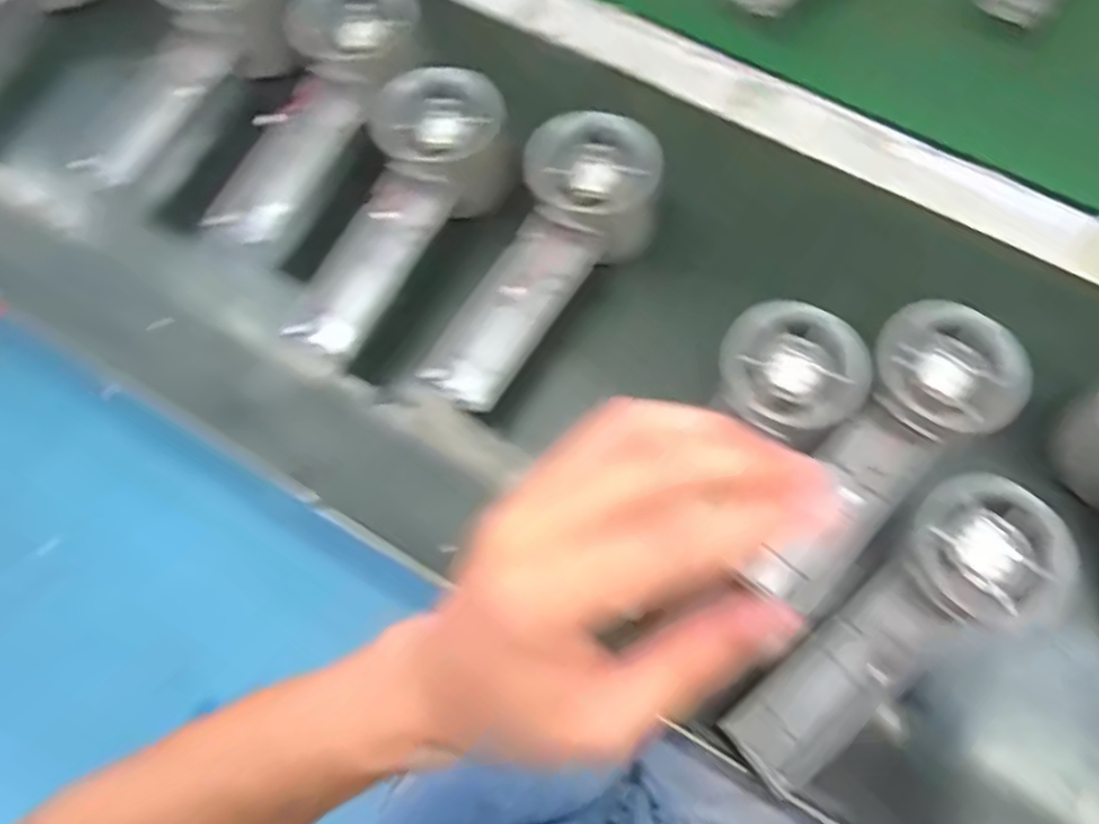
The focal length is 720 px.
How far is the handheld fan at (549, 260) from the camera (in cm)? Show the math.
Edge pixels: (623, 116), (471, 413)
True size ≈ 17.4 cm
Size in pixels = √((623 - 471)² + (413 - 116)²) = 334 px
Depth = focal length × true size / size in pixels = 720 × 17.4 / 334 = 37.5 cm
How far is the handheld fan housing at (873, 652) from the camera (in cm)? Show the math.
Edge pixels: (766, 784), (1046, 504)
True size ≈ 16.8 cm
Size in pixels = √((1046 - 766)² + (784 - 504)²) = 396 px
Depth = focal length × true size / size in pixels = 720 × 16.8 / 396 = 30.5 cm
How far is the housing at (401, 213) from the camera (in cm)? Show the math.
Edge pixels: (463, 68), (335, 370)
True size ≈ 17.8 cm
Size in pixels = √((463 - 335)² + (370 - 68)²) = 328 px
Depth = focal length × true size / size in pixels = 720 × 17.8 / 328 = 39.1 cm
